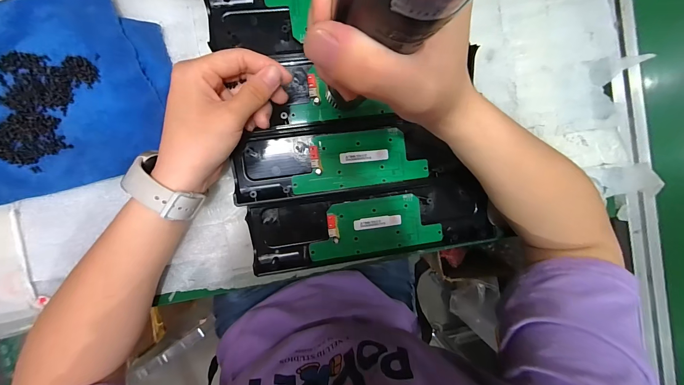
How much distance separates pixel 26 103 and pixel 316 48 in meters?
0.31

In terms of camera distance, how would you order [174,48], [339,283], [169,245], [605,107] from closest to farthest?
[169,245] → [174,48] → [605,107] → [339,283]

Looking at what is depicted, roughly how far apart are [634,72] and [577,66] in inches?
3.44

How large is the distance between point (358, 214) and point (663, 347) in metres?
0.41

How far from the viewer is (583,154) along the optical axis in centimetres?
32.9

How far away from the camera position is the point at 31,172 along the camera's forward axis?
264mm

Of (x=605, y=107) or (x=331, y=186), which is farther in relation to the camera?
(x=605, y=107)

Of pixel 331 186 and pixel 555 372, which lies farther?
pixel 331 186

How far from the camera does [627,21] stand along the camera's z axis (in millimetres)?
340

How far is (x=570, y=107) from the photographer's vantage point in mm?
324

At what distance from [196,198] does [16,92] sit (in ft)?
0.66

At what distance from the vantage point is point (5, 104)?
0.849 feet

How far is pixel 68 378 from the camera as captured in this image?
0.755ft

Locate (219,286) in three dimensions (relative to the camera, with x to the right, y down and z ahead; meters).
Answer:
(-0.124, 0.095, 0.296)

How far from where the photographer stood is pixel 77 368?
233mm

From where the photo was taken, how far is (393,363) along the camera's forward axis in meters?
0.26

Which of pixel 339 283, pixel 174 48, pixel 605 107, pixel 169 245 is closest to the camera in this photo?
pixel 169 245

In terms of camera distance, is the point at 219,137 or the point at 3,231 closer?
the point at 219,137

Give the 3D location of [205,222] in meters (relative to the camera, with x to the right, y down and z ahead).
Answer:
(-0.134, 0.029, 0.285)

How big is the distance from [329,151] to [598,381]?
0.26m

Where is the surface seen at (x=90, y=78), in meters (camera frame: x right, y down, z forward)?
(-0.229, -0.104, 0.265)

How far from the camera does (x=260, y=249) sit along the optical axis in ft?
0.95
